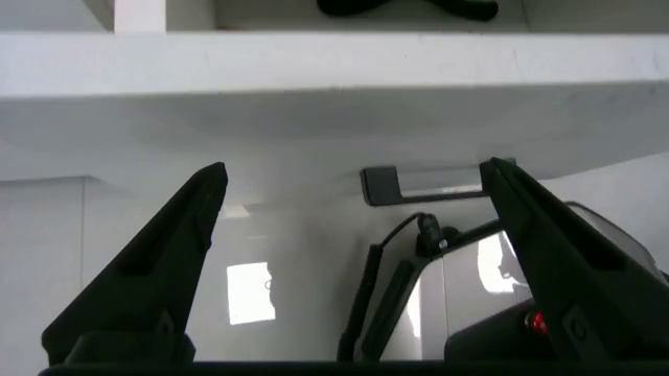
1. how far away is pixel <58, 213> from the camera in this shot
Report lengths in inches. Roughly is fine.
Close to 22 inches.
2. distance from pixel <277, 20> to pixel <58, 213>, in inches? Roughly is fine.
Looks like 20 inches.
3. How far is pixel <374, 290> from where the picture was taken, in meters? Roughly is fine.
Depth: 0.53 meters.
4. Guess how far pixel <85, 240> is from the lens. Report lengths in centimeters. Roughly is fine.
54 centimeters from the camera.
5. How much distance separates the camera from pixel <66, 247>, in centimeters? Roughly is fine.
Pixel <66, 247> sits about 54 centimeters away.
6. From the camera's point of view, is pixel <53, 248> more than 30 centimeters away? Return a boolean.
True
